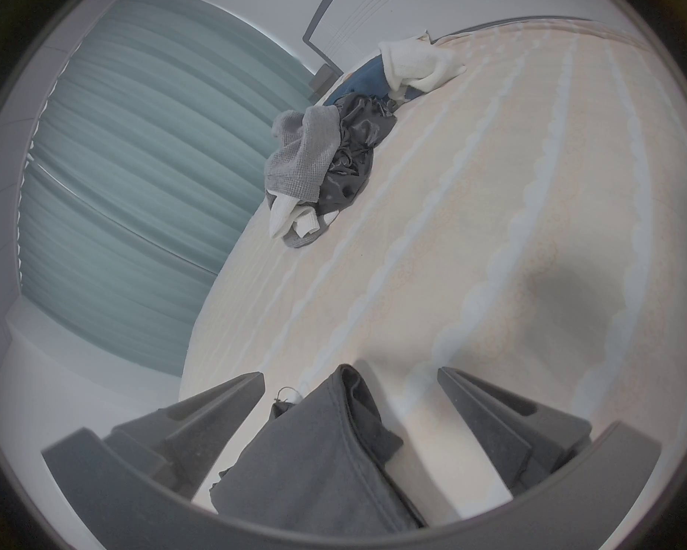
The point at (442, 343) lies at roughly 10 centimetres from the camera.
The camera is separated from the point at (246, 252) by 66 centimetres.
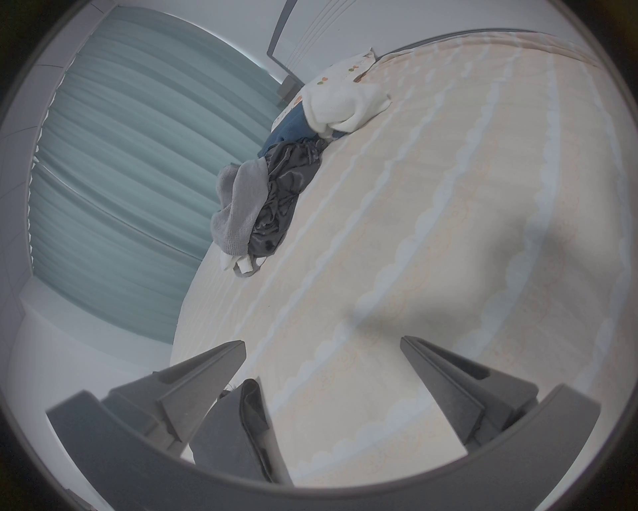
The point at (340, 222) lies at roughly 20 centimetres from the camera.
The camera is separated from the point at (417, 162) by 15 centimetres.
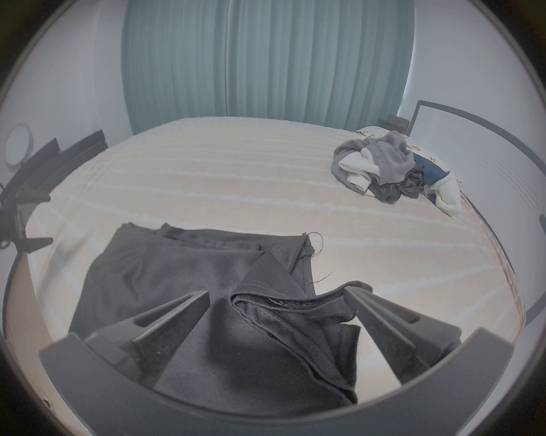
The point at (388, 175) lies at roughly 24 centimetres from the camera.
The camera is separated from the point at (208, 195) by 25 centimetres.
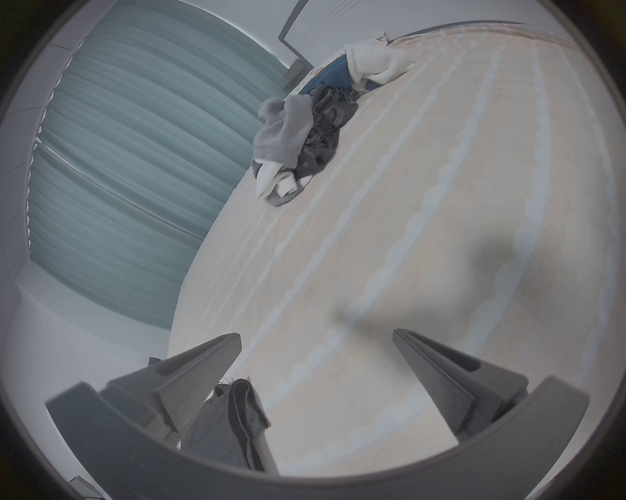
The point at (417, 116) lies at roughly 16 centimetres from the camera.
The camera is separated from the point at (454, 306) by 8 centimetres.
